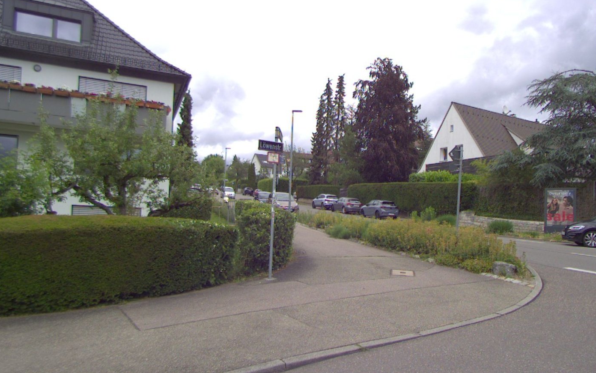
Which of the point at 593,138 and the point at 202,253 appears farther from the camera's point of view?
the point at 593,138

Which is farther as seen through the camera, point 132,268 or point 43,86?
point 43,86

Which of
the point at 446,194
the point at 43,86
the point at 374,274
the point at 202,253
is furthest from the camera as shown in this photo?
the point at 446,194

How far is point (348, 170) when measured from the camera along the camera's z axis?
2155 inches

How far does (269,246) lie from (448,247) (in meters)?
4.90

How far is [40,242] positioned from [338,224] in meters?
12.4

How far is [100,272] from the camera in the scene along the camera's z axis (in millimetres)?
6333

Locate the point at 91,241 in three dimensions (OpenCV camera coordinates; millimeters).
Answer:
(-2995, 776, 6241)

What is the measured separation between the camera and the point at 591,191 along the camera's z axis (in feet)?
76.8

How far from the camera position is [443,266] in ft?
31.2

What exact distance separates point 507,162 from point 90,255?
86.2 feet

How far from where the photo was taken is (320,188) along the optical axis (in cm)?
5386

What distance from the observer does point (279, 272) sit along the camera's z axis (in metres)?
8.29

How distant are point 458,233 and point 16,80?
1702cm

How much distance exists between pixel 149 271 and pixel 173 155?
13.4 ft

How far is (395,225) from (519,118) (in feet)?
133

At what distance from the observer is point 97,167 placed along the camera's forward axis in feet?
33.7

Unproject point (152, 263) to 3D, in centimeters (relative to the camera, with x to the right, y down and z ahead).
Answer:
(-231, 119, 678)

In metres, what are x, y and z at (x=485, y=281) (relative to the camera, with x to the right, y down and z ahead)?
(3.66, 1.77, 8.02)

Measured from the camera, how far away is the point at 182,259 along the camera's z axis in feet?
23.4

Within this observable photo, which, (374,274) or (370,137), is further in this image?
(370,137)

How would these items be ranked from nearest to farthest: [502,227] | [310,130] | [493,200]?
[502,227] < [493,200] < [310,130]

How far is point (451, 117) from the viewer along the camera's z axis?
1650 inches
